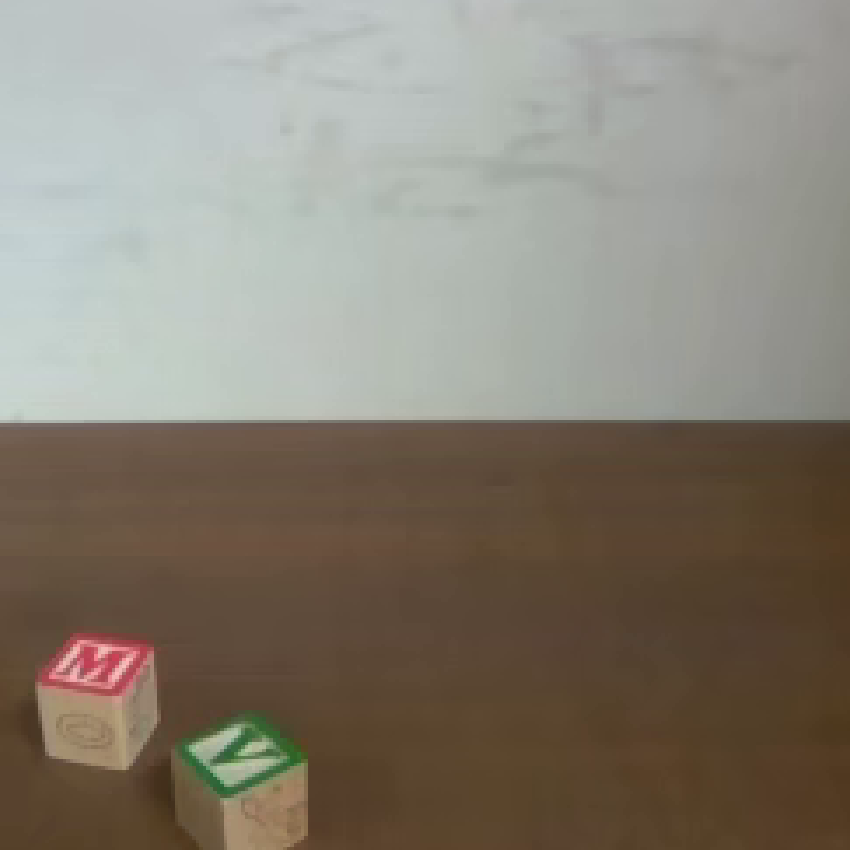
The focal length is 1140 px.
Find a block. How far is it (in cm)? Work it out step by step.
Position in the image: (92, 683)
Edges: (97, 638), (97, 764)
Apparent size = 764 - 638 = 126 px
True size: about 4.2 cm
Distance from the camera = focal length * true size / apparent size = 1140 * 4.2 / 126 = 38.0 cm
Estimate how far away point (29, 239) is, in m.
0.579
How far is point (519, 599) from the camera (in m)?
0.470
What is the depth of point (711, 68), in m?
0.536
